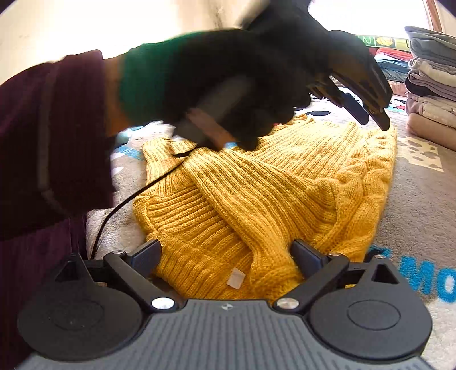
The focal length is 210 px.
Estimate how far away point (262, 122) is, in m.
0.14
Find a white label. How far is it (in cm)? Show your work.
Pixel: (236, 278)
Endpoints: (231, 287), (240, 270)
Apparent size = sqrt((240 - 231)^2 + (287 - 270)^2) = 19 px
True size ≈ 1.2 cm
Depth = focal length * true size / apparent size = 210 * 1.2 / 19 = 13.3 cm
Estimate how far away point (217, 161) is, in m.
0.25
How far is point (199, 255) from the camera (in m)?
0.14
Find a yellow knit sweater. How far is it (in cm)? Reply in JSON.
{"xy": [256, 199], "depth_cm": 17.3}
